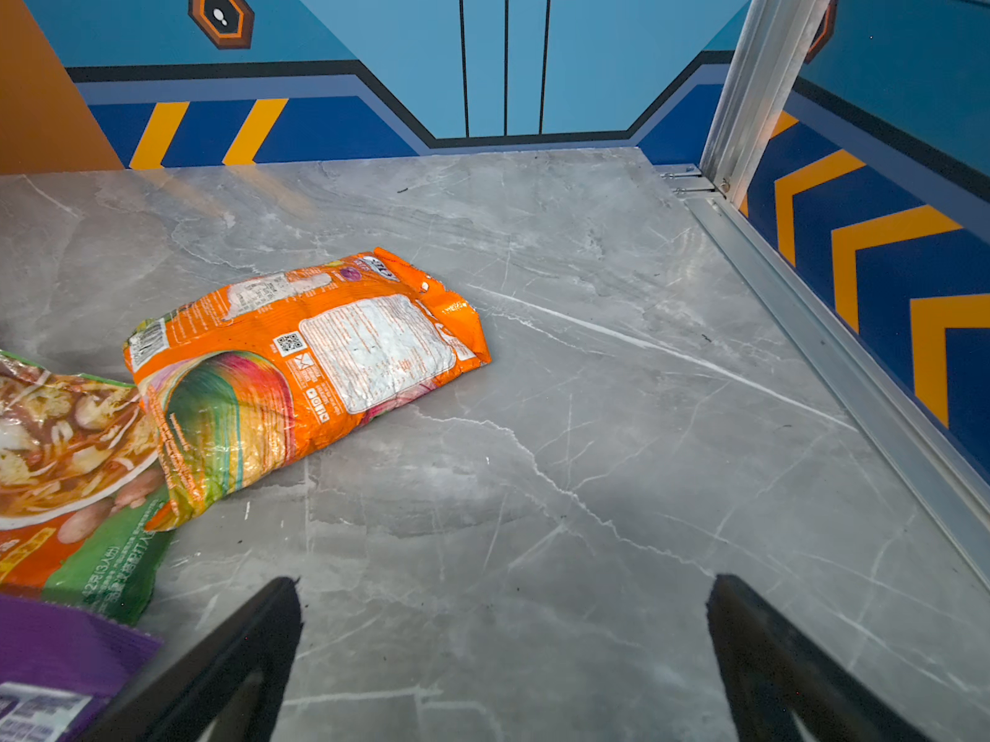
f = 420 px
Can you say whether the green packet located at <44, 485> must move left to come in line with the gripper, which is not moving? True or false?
false
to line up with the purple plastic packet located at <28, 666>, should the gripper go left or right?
left
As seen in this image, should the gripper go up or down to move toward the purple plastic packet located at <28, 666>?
down
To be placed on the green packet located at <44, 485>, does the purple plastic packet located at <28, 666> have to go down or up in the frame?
up
